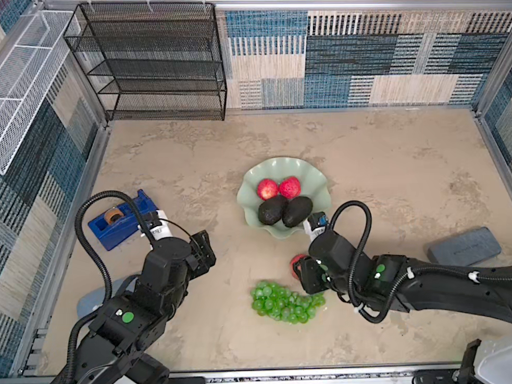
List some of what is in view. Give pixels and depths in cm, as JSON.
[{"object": "black mesh shelf rack", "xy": [146, 60], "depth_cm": 113.2}]
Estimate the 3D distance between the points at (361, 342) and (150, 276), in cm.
47.7
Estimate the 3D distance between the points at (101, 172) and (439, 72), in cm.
102.2
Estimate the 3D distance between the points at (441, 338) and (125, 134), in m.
0.986
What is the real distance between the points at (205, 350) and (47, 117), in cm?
67.5
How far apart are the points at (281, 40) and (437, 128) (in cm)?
54.0
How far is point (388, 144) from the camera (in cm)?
115.7
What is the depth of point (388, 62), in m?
1.150
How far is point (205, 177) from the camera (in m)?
1.080
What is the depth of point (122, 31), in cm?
104.8
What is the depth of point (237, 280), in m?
0.899
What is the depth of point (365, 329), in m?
0.831
